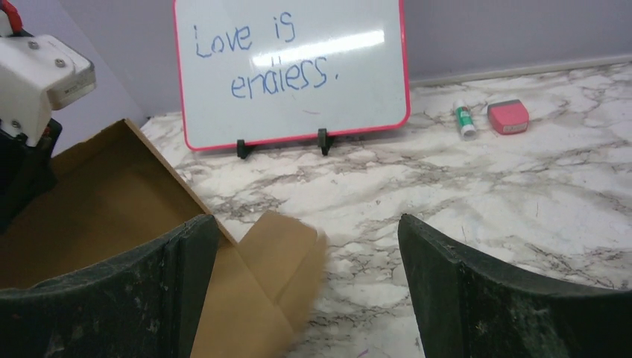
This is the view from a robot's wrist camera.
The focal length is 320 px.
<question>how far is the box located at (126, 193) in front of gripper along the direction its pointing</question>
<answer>roughly 14.7 cm</answer>
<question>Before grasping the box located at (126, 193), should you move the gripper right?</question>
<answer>no</answer>
